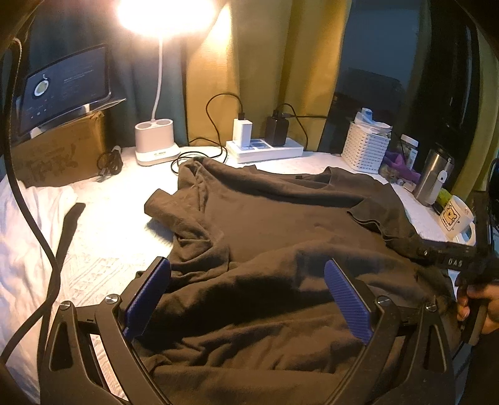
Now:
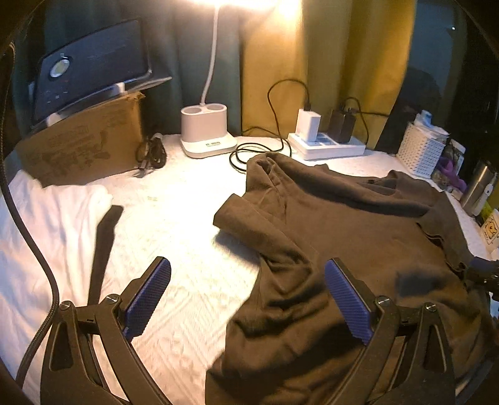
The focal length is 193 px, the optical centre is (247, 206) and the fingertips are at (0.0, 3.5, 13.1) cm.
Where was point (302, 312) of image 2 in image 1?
[198, 276]
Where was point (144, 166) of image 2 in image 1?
[103, 173]
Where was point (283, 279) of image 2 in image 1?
[185, 250]
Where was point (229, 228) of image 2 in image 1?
[154, 214]
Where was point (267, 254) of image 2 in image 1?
[177, 232]
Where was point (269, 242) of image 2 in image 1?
[178, 222]
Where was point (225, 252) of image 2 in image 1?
[152, 234]
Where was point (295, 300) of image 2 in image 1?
[192, 266]
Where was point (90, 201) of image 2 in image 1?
[60, 198]
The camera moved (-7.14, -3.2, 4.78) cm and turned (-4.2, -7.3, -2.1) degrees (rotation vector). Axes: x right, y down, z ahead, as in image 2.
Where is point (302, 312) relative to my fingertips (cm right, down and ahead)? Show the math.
In image 1: (198, 276)
Lens distortion: too large to triangulate
Depth ≈ 13.6 cm
Right of the camera ≈ 4.4 cm
Down from the camera ≈ 8.6 cm
Offset = (right, down, depth) − fingertips = (4.4, 8.6, 13.6) − (0.0, 3.5, 13.1) = (4.4, 5.1, 0.5) cm
Between the fingers? no
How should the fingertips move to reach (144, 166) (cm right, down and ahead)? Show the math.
In image 1: (103, 173)
Lens distortion: too large to triangulate
Depth ≈ 26.3 cm
Right of the camera ≈ -16.0 cm
Down from the camera ≈ -6.2 cm
Offset = (right, down, depth) − fingertips = (-16.0, -6.2, 26.3) − (0.0, 3.5, 13.1) = (-16.0, -9.7, 13.2) cm
Between the fingers? no
